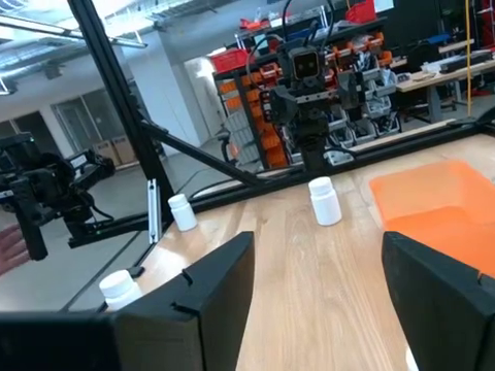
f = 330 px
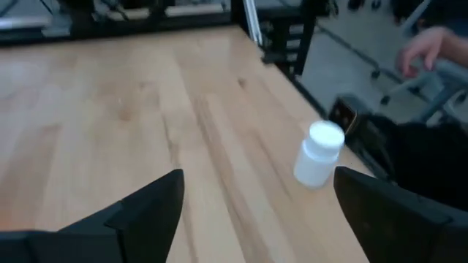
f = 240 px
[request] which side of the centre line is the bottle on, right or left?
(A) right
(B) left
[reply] A
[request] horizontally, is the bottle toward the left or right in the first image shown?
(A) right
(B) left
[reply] A
